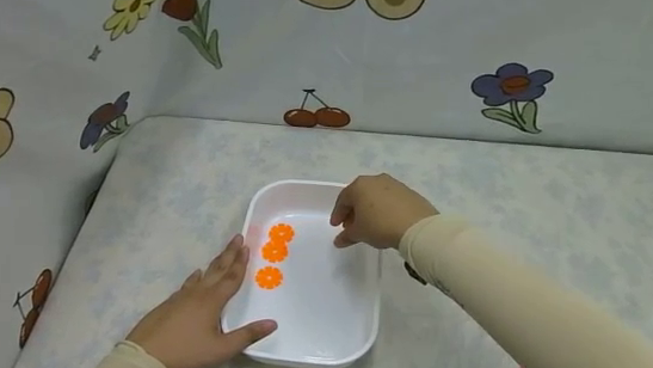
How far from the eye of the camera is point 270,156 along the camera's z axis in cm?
81.8

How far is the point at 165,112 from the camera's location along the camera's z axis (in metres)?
0.857

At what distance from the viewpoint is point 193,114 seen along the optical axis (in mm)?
853

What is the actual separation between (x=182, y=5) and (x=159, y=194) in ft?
0.917

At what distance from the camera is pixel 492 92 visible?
2.440ft

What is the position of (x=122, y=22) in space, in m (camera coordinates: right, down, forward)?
(-0.203, -0.178, 0.550)

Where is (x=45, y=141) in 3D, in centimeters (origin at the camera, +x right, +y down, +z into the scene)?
(-30.0, -5.0, 58.7)

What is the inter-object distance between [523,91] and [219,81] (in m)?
0.413

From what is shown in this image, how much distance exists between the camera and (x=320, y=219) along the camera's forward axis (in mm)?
740

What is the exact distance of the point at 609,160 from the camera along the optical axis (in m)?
0.813

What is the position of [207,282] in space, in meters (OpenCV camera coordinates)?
(-0.126, 0.115, 0.588)

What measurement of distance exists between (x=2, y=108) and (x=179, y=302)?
0.257 m

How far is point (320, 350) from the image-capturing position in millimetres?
585

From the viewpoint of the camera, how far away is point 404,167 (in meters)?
0.800

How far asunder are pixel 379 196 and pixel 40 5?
1.113 feet

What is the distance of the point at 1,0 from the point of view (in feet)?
1.278
